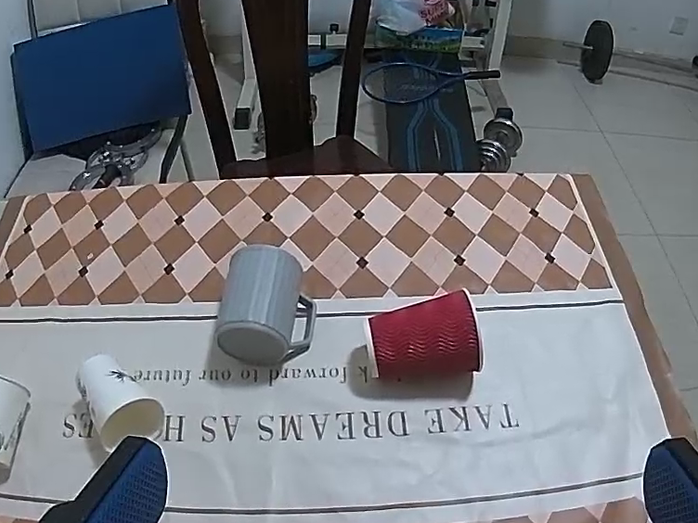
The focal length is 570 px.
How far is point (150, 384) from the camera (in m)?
0.563
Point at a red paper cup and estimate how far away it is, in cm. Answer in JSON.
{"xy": [424, 336], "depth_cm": 55.2}
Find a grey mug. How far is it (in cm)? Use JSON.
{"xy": [262, 300], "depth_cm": 55.6}
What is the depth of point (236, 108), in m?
2.023
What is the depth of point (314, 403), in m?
0.570
